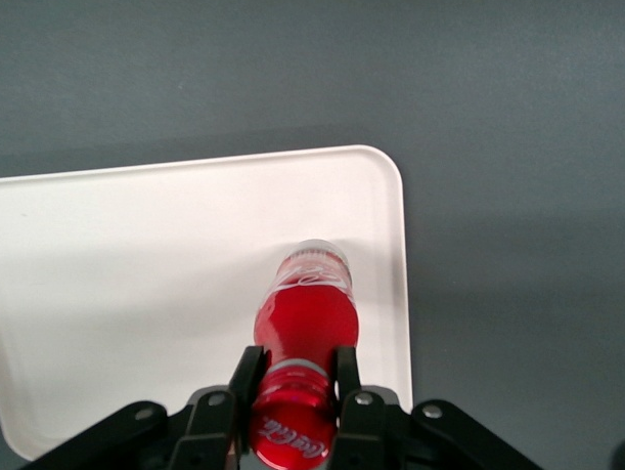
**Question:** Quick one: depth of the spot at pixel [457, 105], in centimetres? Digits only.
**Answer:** 30.8

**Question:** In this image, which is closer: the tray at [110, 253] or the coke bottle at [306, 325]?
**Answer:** coke bottle

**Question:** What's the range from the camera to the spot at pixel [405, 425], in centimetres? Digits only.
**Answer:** 10.3

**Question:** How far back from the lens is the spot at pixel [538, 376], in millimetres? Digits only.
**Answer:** 348

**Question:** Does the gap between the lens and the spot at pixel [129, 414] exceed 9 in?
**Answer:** No

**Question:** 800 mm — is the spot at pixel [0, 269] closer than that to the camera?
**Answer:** Yes

